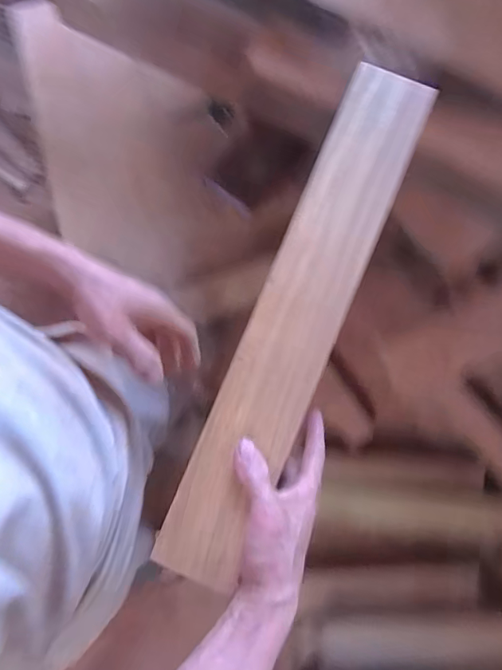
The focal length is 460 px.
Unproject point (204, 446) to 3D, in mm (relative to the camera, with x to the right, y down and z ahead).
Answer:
(-41, 98, 407)

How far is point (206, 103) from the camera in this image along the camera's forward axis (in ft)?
3.157

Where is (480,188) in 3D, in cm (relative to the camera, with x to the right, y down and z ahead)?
(27.7, -17.7, 55.9)

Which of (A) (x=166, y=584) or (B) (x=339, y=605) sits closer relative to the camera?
(B) (x=339, y=605)

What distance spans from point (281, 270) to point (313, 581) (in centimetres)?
91.9

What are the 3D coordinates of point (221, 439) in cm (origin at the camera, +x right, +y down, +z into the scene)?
(-2.6, 9.2, 40.5)

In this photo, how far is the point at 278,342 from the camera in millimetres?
417

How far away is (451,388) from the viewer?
1121 mm

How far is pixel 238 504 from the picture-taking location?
395 mm

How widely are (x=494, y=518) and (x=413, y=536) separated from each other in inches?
7.18

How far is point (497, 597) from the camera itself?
99.7cm

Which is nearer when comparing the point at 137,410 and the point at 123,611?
the point at 137,410

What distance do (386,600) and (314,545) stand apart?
0.627ft

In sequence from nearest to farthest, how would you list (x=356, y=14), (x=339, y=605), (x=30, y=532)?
(x=30, y=532) → (x=356, y=14) → (x=339, y=605)

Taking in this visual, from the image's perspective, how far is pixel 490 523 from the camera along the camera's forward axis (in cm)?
104.0

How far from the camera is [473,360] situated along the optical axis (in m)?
1.087

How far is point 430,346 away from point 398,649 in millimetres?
660

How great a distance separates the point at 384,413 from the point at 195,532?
88.3 centimetres

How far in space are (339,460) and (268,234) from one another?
0.610 meters

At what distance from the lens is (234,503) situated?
0.395 meters

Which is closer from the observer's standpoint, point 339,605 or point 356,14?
point 356,14

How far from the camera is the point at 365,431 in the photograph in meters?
1.194

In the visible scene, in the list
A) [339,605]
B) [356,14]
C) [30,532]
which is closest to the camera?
[30,532]
